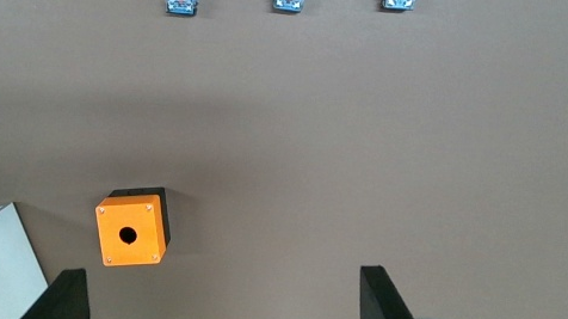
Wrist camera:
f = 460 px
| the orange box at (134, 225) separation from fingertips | 43.1 cm |
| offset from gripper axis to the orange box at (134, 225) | 13.3 cm to the left, then 13.0 cm down |
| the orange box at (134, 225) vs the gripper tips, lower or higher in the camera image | higher |
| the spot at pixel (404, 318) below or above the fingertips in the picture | below |
